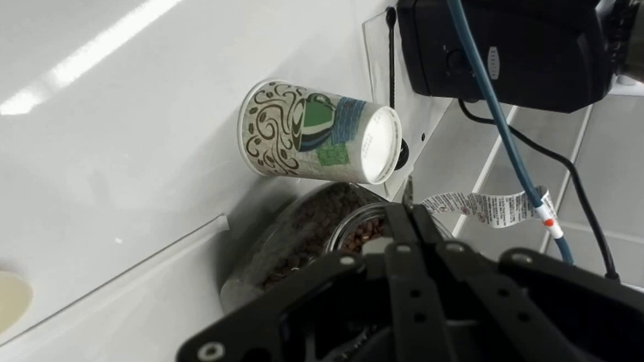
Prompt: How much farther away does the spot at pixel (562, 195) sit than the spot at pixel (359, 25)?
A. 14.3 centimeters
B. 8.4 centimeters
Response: B

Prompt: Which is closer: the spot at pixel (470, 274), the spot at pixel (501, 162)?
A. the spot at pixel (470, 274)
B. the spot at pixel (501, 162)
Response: A

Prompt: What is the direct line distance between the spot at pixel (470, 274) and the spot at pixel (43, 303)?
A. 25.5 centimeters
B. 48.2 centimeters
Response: A

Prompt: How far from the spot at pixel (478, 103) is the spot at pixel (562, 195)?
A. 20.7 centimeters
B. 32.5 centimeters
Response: A

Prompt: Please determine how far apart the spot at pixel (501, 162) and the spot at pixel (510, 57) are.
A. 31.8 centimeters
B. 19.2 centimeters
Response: B

